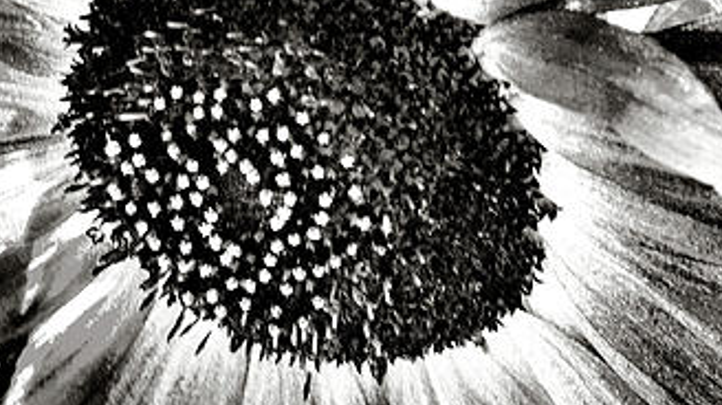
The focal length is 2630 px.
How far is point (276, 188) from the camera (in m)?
0.290
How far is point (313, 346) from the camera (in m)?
0.301
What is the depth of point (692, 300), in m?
0.273
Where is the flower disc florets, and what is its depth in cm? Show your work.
Location: (304, 155)
Edge pixels: (84, 18), (524, 291)
Span in the image = √((524 − 84)² + (291 − 18)²) = 518 px
True span ≈ 5.7 cm
Distance = focal length × true span / span in the image = 2630 × 5.7 / 518 = 28.9 cm
